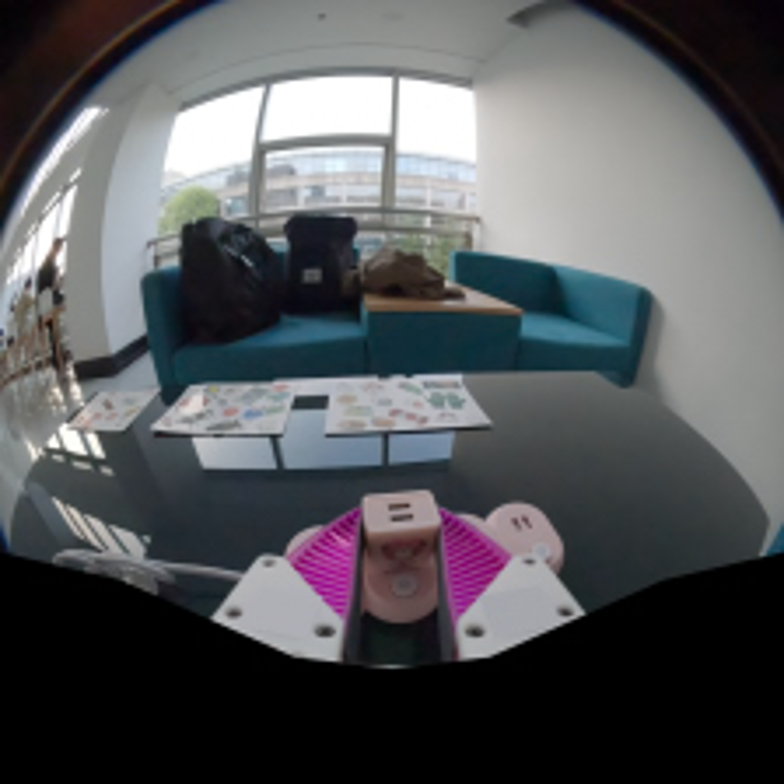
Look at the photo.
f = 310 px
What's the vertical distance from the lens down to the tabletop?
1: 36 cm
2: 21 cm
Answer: 2
